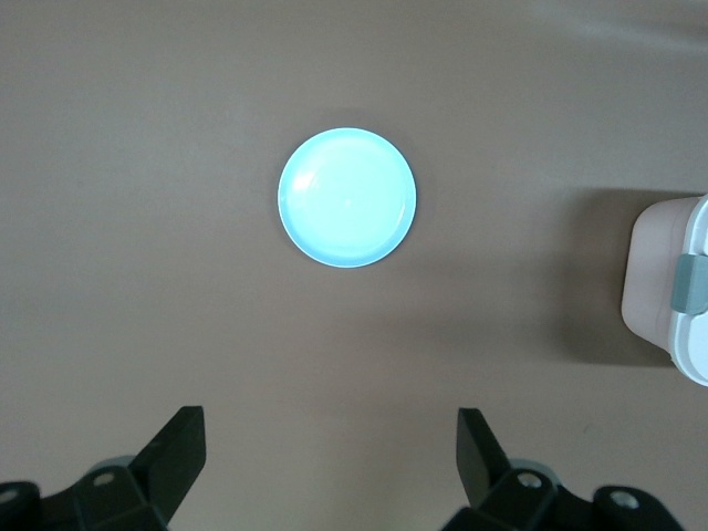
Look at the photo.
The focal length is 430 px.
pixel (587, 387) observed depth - 64.2 centimetres
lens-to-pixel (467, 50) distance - 56.9 centimetres
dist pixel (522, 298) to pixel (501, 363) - 10.2 centimetres
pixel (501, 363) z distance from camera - 63.3 centimetres
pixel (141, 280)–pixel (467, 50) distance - 54.9 centimetres
